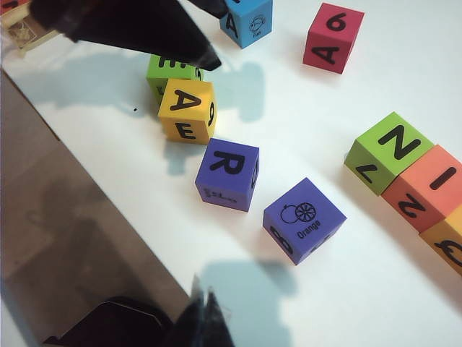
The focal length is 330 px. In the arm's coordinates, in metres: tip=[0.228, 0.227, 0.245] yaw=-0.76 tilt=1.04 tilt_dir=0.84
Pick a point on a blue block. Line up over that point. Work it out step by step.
Blue block: pixel (249, 20)
Spot straight below the gripper: (240, 332)
Gap right in the image: about 0.009 m
Gap up in the image: about 0.346 m
Image right, in the arm's axes = (cos(yaw), sin(yaw)) = (cos(-0.76), sin(-0.76)) = (0.725, -0.689)
Image up, in the arm's axes = (-sin(yaw), cos(yaw)) = (0.689, 0.725)
Move = gap right * image right + gap up * image up = 0.009 * (0.725, -0.689) + 0.346 * (0.689, 0.725) = (0.245, 0.245) m
Goal = tip + move = (0.228, 0.227) + (0.245, 0.245) = (0.473, 0.472) m
Length of the move = sqrt(0.245^2 + 0.245^2) = 0.346 m
Lined up before the move (within 0.02 m)? 0.346 >= 0.02, so no
